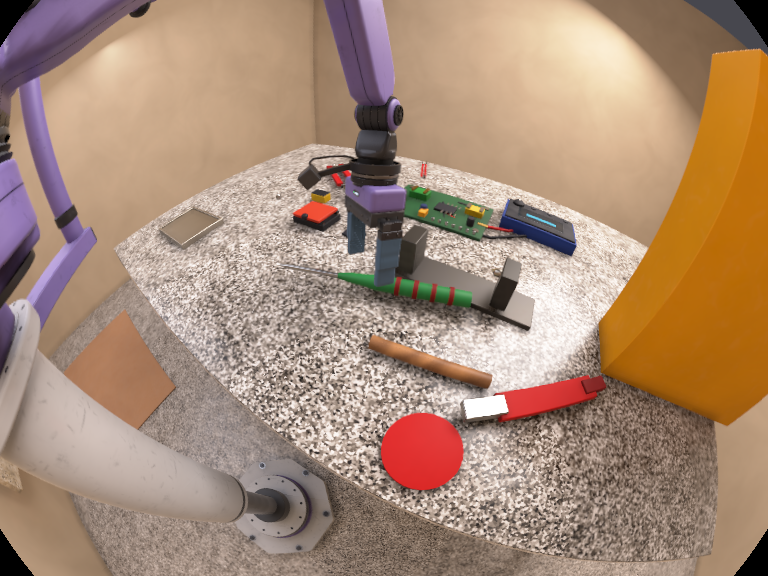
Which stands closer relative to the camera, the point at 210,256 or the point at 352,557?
the point at 210,256

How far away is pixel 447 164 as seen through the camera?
91.70 inches

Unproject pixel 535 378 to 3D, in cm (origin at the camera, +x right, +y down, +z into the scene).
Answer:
(23.3, 13.9, 35.9)

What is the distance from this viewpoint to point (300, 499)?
65.7 cm

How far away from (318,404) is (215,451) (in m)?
0.913

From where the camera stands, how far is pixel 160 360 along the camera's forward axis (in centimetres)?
106.6

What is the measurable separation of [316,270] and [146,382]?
1.287 meters

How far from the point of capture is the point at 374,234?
2.027ft

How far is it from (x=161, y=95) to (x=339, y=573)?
2.802 metres

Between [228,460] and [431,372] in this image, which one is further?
[228,460]

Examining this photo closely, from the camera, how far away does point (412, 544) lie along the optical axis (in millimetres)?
632

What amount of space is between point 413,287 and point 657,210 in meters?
2.609

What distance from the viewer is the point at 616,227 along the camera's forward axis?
177.5 centimetres

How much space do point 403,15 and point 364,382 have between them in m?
2.773

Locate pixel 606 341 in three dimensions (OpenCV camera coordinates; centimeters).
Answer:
(40.7, 9.8, 37.7)

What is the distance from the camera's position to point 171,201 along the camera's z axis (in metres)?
1.638

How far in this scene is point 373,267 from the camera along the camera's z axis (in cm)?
53.2

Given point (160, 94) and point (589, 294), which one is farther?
point (160, 94)

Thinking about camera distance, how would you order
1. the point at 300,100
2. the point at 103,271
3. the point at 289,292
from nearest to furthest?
the point at 289,292 → the point at 103,271 → the point at 300,100

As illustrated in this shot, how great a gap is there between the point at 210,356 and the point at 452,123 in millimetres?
2460

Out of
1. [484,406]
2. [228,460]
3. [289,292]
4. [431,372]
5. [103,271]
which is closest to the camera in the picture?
[484,406]

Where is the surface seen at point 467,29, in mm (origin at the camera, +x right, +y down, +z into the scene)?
(672, -2081, 1422)

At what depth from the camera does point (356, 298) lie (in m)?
0.469
